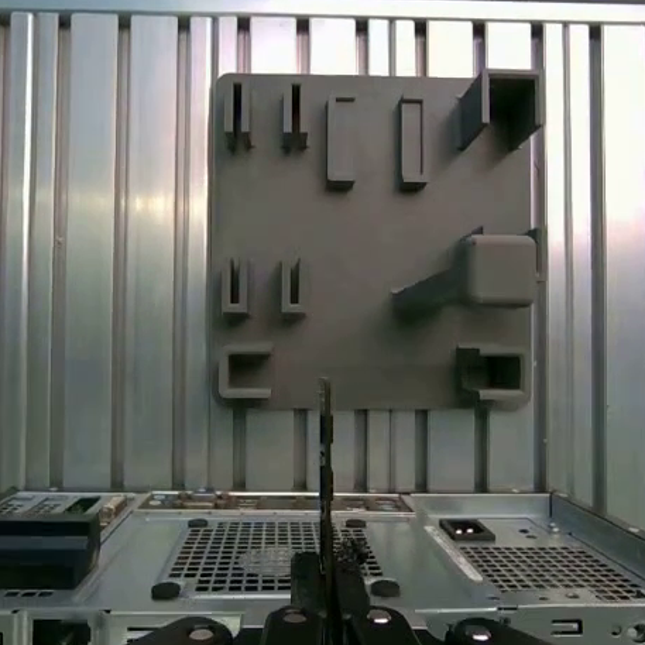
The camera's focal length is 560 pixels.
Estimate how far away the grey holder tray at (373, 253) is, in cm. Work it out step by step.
True size ~ 21.4 cm
Edge pixels: (375, 78), (375, 408)
Size in pixels = 408 - 78 = 330 px
Distance = focal length * true size / size in pixels = 560 * 21.4 / 330 = 36.3 cm
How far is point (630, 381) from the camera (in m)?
0.369
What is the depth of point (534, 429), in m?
0.366
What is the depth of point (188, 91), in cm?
36.6
